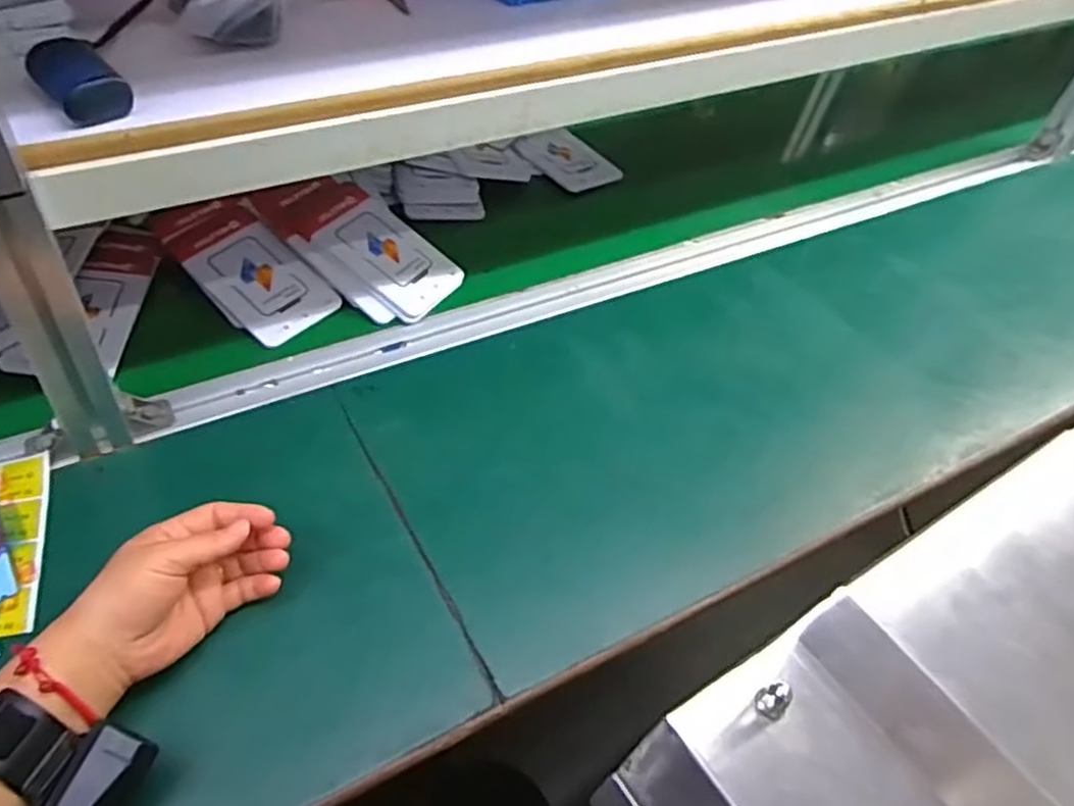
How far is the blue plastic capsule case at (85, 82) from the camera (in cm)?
45.3
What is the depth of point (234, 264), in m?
0.692
